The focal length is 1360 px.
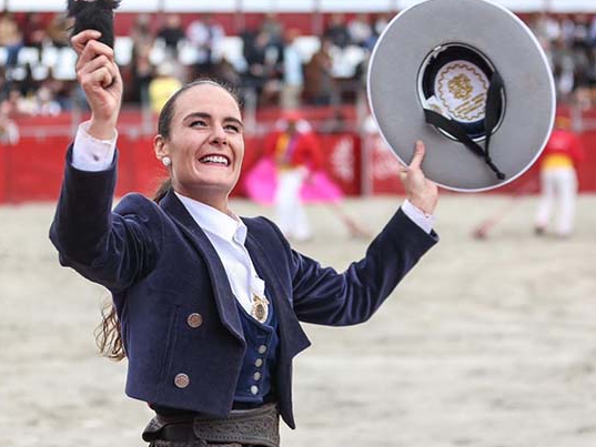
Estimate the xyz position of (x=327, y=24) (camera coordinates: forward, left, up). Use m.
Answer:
(19.27, -0.43, 2.83)

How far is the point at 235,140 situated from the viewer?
2792mm

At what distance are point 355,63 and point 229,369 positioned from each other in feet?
52.8

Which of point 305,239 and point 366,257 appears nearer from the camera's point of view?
point 366,257

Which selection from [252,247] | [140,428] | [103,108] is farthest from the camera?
[140,428]

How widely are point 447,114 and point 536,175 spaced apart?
49.8ft

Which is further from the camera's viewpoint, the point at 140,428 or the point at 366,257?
the point at 140,428

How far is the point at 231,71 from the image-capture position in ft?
55.8

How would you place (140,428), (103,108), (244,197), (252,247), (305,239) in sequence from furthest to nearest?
(244,197), (305,239), (140,428), (252,247), (103,108)

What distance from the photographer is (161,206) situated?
286 cm

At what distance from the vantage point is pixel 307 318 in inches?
123

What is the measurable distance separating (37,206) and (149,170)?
140 centimetres

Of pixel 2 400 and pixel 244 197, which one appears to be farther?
pixel 244 197

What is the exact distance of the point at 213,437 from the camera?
108 inches

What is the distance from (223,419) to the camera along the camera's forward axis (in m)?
2.76

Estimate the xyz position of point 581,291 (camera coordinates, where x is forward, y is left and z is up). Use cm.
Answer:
(1094, -228, -55)

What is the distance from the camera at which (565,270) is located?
11.9 meters

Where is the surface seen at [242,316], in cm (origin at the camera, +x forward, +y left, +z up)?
(278, 11, -19)

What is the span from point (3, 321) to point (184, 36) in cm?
851

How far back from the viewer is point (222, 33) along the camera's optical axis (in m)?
18.2

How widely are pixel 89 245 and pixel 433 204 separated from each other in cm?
97

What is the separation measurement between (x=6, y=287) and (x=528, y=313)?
4.19 meters

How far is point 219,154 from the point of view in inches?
109
